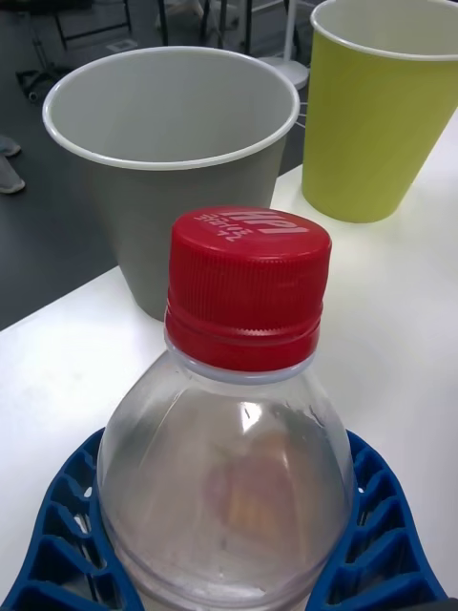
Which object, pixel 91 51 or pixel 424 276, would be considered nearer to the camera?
pixel 424 276

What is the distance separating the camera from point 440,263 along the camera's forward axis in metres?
0.512

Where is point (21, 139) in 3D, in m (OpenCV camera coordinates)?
(-1.284, -1.046, 2.317)

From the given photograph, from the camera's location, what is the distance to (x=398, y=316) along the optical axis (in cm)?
45.8

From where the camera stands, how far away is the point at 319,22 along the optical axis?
1.477 feet

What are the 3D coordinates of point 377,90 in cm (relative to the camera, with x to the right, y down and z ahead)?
(15.9, -23.1, 39.5)

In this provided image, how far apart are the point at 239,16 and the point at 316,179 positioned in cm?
340.9

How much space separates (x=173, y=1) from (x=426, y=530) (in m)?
4.051

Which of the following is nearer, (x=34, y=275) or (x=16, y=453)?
(x=16, y=453)

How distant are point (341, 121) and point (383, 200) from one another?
13.7cm

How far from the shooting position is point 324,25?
1.529ft

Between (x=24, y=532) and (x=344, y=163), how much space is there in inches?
20.88

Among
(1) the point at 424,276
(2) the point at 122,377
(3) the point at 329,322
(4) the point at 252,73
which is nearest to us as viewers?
(4) the point at 252,73

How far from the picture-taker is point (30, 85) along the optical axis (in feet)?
8.325

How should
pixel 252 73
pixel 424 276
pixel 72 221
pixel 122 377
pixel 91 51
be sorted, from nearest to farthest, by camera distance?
pixel 252 73 → pixel 122 377 → pixel 424 276 → pixel 72 221 → pixel 91 51

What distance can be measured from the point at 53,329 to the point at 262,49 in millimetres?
3298

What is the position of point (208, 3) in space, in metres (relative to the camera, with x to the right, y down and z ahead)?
(-0.144, -2.330, 2.843)

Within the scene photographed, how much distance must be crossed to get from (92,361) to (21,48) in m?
3.773

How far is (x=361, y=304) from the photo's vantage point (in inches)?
18.51

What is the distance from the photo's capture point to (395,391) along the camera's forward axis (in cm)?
39.9

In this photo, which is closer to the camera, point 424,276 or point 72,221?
point 424,276

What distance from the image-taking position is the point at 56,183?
80.22 inches

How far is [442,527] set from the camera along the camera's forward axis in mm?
323
